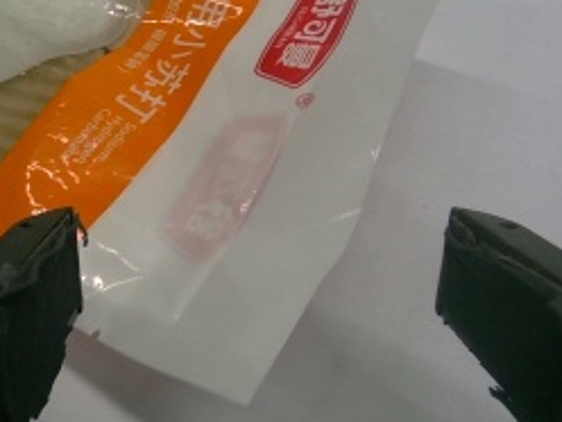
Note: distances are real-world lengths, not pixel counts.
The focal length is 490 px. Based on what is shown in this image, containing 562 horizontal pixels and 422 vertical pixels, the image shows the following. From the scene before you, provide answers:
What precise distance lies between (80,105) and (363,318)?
0.103m

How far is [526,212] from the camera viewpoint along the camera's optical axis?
0.160 m

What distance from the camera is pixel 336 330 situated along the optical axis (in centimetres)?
14.2

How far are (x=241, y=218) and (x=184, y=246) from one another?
15mm

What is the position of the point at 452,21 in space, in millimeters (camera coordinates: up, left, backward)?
(73, -65, -198)

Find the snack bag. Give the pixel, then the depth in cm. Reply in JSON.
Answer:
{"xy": [191, 128], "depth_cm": 14.2}

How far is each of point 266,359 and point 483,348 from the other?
36 millimetres

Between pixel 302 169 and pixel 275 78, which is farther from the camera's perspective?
pixel 275 78

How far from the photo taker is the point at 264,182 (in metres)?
0.123

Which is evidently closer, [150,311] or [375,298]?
[150,311]

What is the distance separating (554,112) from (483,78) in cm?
2.5

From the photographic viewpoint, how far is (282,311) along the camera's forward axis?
0.311 ft

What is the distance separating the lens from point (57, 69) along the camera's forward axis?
0.485 ft

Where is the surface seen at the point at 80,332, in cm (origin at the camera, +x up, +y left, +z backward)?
(-3.6, 5.9, -13.9)

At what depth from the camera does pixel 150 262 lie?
0.384 feet

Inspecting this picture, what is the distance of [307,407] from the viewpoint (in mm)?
132

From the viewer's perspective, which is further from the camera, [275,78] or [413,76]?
[413,76]

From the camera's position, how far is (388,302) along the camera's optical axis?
14.6 cm
